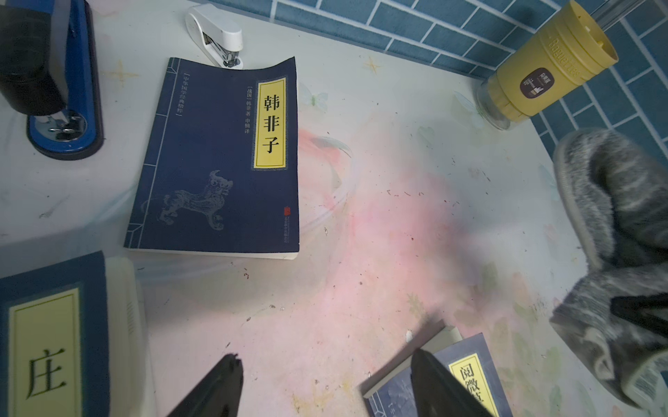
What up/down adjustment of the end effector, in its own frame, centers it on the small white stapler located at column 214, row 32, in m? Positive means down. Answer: -0.140
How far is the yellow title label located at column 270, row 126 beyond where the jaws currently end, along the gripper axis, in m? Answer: 0.179
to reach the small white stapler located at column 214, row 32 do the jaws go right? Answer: Nope.
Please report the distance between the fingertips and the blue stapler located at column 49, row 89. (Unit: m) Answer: 0.220
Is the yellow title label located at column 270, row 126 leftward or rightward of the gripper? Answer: left
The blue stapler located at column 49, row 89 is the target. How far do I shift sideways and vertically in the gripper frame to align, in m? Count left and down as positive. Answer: (0.171, -0.092)
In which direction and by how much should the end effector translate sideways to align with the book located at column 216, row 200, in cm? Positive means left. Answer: 9.4
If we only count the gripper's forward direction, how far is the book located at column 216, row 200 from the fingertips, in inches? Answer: 4.9
